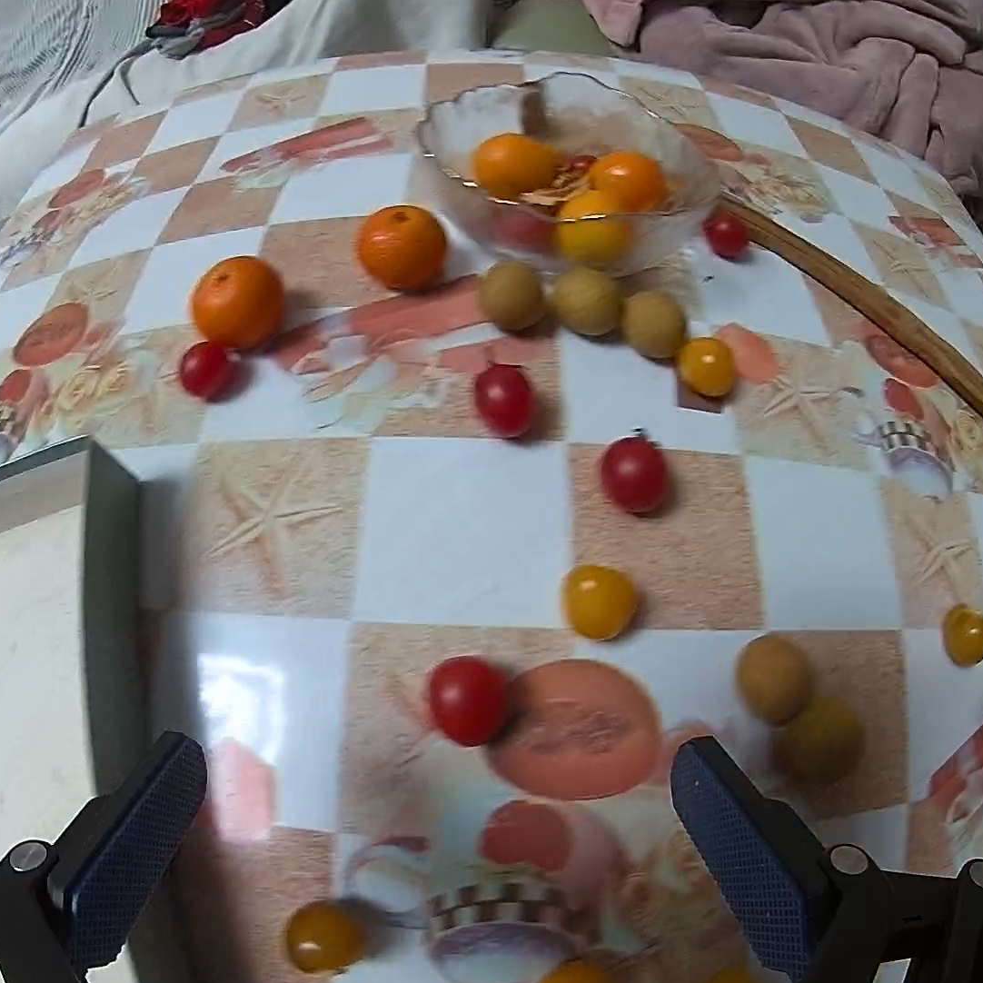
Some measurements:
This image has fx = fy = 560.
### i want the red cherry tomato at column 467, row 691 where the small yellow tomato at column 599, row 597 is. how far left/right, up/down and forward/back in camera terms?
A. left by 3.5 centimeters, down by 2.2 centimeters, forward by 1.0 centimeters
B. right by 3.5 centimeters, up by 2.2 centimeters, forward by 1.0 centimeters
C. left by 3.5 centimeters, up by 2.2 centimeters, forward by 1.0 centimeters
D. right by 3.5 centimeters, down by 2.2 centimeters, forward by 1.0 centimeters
B

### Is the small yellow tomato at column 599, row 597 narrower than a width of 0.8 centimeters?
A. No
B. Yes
A

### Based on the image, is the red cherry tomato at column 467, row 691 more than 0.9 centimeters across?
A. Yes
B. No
A

